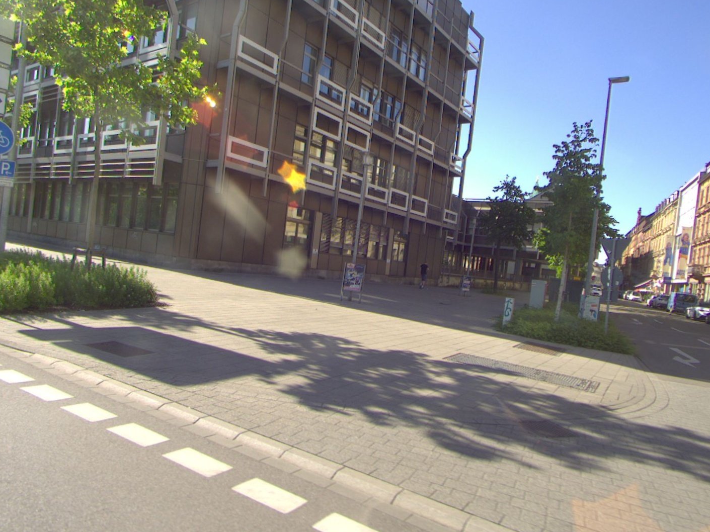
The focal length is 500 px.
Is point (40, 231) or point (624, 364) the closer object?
point (624, 364)

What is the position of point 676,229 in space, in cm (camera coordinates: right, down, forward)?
(4606, -504, 7177)

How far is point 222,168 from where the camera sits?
20.1 m

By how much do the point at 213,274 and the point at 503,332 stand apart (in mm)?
12104

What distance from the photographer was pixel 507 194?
37645 mm

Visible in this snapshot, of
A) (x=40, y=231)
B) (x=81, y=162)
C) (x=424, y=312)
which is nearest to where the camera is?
(x=424, y=312)

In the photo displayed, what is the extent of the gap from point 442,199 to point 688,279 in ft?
136

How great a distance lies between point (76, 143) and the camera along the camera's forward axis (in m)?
24.2

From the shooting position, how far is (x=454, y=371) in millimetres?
7748

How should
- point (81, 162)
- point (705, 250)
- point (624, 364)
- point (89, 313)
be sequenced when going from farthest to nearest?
point (705, 250), point (81, 162), point (624, 364), point (89, 313)

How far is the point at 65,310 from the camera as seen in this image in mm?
9253

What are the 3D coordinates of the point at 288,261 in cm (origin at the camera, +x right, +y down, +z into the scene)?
(-342, -23, 2547)

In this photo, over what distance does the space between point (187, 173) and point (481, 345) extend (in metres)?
14.8

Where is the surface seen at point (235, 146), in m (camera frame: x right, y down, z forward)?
(-5.28, -5.11, 21.92)

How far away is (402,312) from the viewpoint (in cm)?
1580

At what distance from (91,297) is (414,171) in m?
25.1

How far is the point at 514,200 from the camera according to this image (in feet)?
125

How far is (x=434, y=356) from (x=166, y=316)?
529 centimetres

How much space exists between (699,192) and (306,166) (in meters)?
57.7

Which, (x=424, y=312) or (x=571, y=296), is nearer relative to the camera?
(x=424, y=312)

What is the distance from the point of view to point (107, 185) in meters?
24.4

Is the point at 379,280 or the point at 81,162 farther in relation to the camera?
the point at 379,280

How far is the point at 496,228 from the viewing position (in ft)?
122
